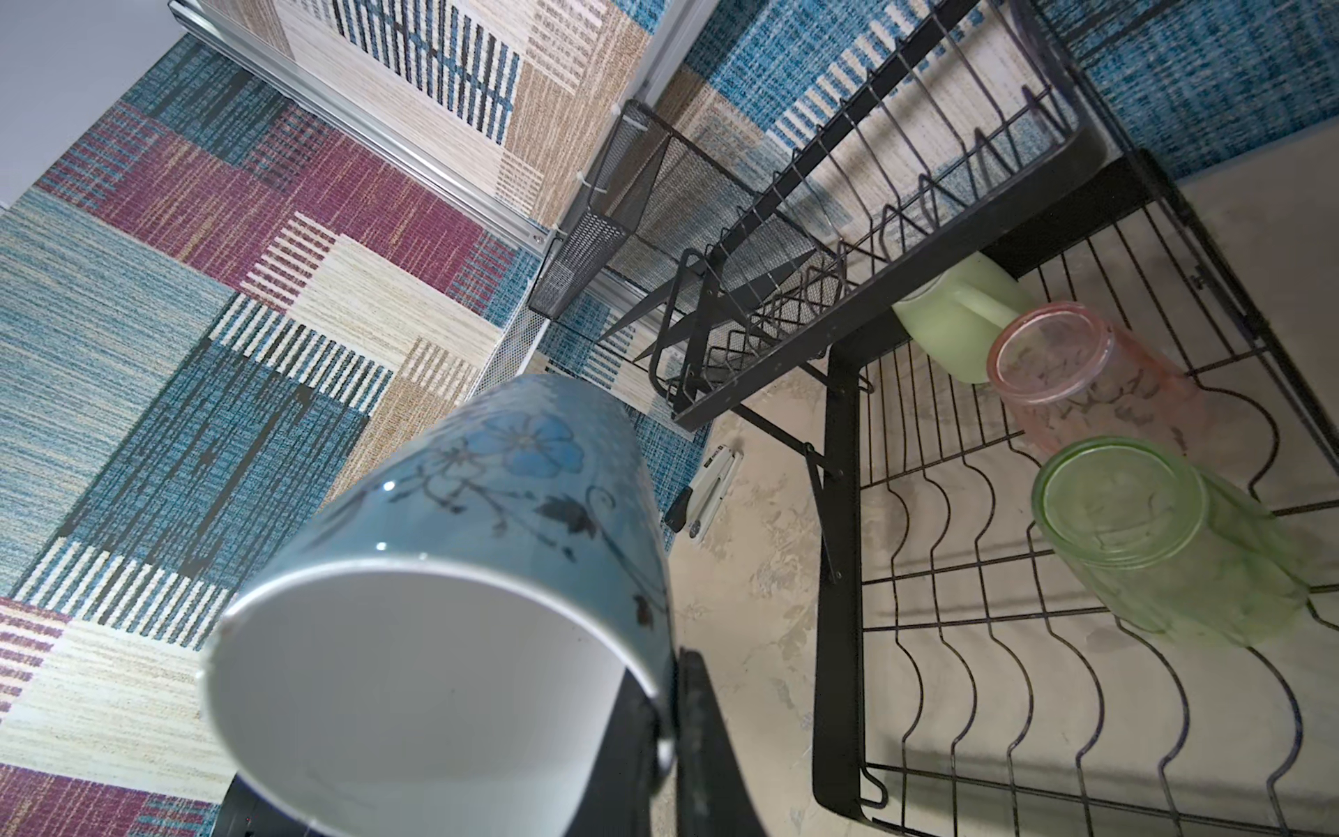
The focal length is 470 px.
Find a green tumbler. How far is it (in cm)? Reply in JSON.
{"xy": [1174, 547], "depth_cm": 20.4}
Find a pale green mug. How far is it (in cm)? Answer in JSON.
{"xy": [959, 309], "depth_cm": 36.2}
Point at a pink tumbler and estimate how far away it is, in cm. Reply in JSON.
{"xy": [1081, 381], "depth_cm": 26.3}
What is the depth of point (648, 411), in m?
0.901
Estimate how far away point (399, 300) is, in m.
0.732
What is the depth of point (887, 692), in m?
0.383
